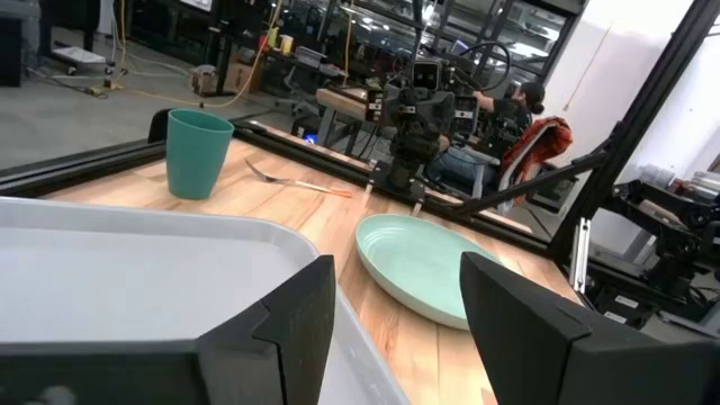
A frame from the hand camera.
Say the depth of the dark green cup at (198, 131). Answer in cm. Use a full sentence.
Measured from the camera, the dark green cup at (198, 131) is 43.6 centimeters away.

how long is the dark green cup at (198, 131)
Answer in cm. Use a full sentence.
The estimated length of the dark green cup at (198, 131) is 11.8 centimeters.

